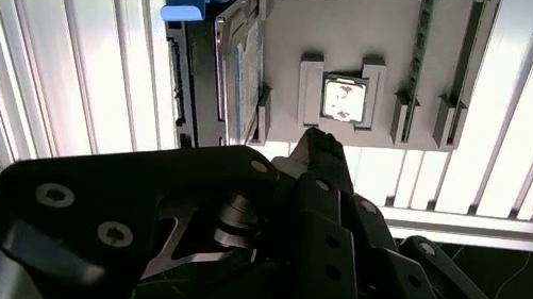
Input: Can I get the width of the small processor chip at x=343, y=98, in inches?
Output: Somewhere near 1.4 inches.
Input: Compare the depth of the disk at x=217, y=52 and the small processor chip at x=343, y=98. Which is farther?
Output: The small processor chip is more distant.
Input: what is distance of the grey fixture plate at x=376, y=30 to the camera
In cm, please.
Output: About 31.2 centimetres from the camera.
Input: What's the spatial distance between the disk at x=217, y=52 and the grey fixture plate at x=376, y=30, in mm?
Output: Just about 171 millimetres.
